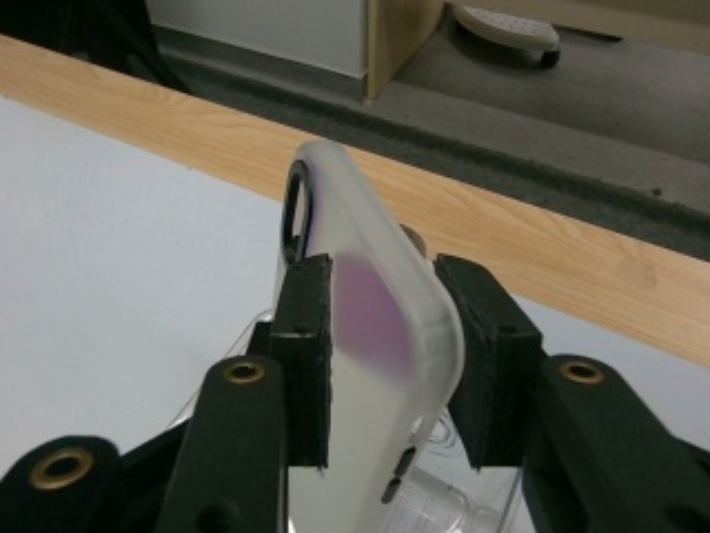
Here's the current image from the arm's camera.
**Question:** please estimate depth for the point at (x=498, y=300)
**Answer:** Somewhere near 86mm.

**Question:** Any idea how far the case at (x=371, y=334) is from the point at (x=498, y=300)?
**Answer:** Roughly 26mm.

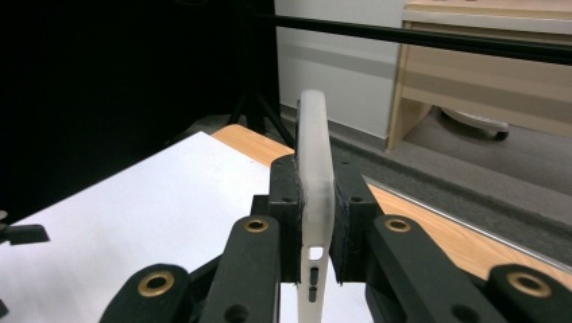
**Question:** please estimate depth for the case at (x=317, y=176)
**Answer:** Somewhere near 87mm.

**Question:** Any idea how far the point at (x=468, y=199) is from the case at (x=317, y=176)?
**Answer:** Roughly 1468mm.

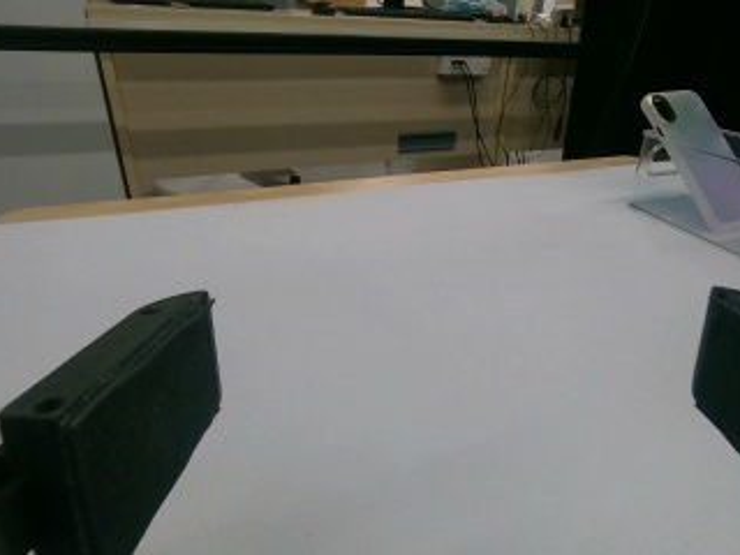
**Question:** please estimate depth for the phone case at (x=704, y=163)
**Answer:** Somewhere near 406mm.

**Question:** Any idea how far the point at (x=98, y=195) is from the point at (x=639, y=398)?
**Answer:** Roughly 1411mm.

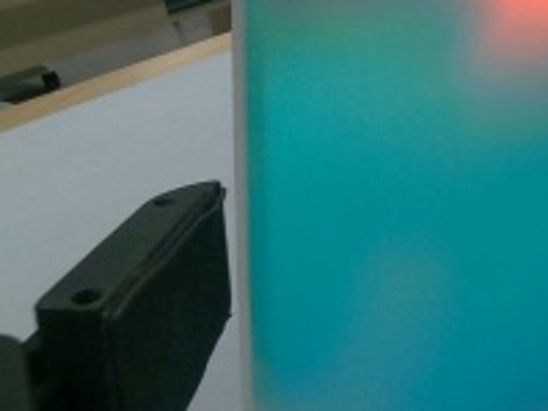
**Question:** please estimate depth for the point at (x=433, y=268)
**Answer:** Somewhere near 83mm.

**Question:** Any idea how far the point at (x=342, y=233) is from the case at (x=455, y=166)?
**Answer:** Roughly 19mm.

